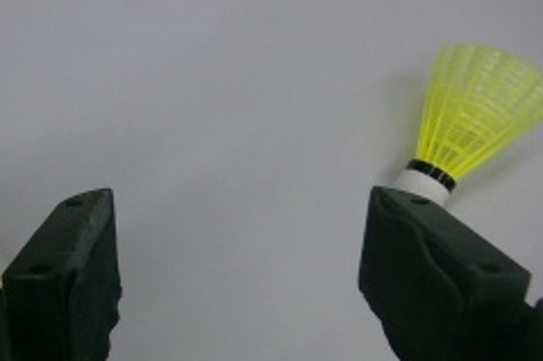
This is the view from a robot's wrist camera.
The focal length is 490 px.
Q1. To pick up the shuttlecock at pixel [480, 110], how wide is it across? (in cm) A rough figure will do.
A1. About 5 centimetres.

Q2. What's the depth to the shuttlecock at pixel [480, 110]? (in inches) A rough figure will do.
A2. The depth is 9 inches.

